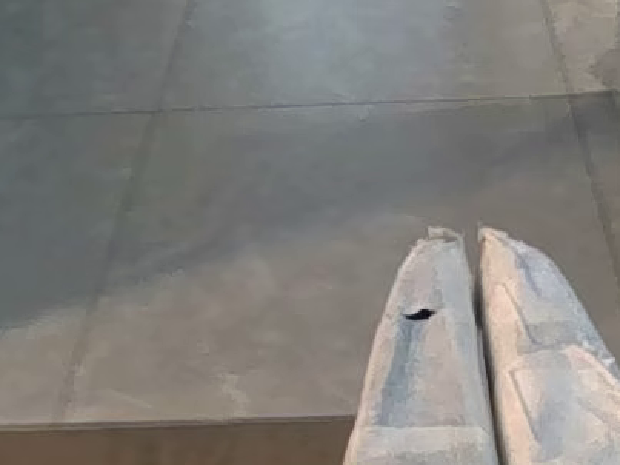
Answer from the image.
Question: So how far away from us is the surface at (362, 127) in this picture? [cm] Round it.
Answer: Estimated at 144 centimetres.

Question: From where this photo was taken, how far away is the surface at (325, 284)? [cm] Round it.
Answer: Roughly 117 centimetres.

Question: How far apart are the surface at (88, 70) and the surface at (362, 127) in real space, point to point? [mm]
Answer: Close to 478 millimetres.

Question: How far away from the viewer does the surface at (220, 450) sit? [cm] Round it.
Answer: About 98 centimetres.

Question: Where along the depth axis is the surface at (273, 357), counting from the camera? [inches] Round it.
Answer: The camera is 42 inches from the surface at (273, 357).

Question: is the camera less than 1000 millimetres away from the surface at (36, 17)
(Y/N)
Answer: N

